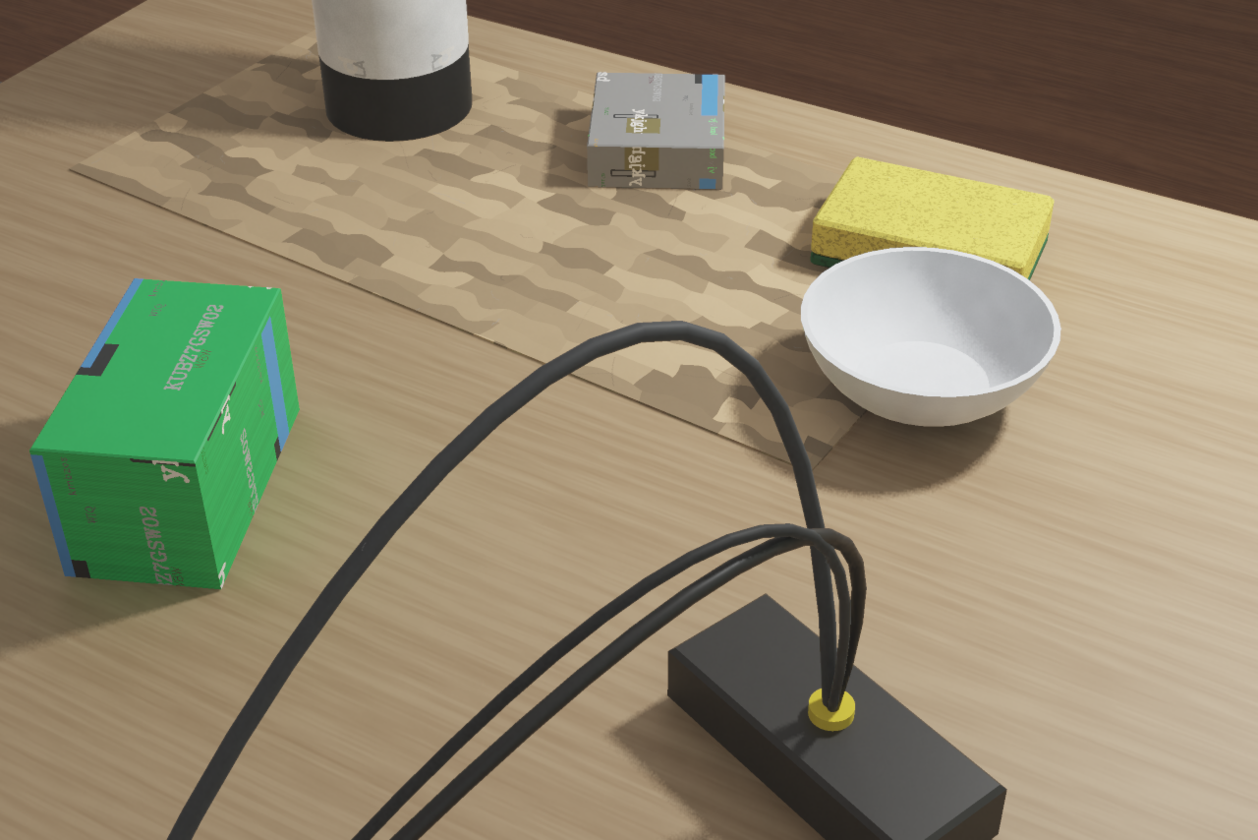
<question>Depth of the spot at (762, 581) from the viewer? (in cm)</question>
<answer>74.3 cm</answer>
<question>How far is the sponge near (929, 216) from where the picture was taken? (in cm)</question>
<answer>91.2 cm</answer>
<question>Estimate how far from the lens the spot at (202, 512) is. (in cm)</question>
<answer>71.3 cm</answer>
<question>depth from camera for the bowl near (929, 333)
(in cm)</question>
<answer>86.6 cm</answer>
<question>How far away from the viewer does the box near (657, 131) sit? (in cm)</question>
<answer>98.3 cm</answer>
